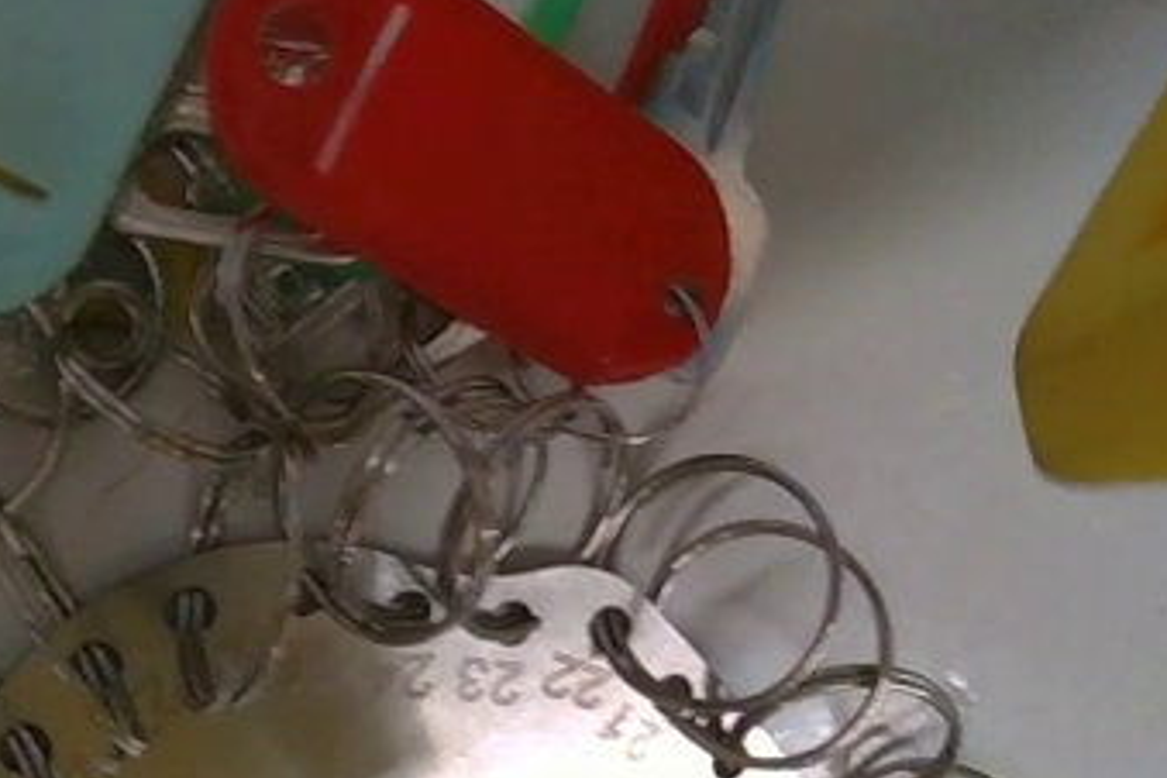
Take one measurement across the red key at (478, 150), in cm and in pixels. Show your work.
Real span ≈ 2.2 cm
Endpoints: (389, 273), (549, 53)
Span in the image = sqrt((549 - 389)^2 + (273 - 53)^2) = 272 px
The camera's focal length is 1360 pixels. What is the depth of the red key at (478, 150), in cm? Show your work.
Depth = focal length * real span / span in the image = 1360 * 2.2 / 272 = 11.0 cm
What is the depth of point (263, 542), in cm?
11.6
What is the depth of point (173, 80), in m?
0.102
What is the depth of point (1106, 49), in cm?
13.6
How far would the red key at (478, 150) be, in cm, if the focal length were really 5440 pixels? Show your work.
Depth = focal length * real span / span in the image = 5440 * 2.2 / 272 = 44.0 cm
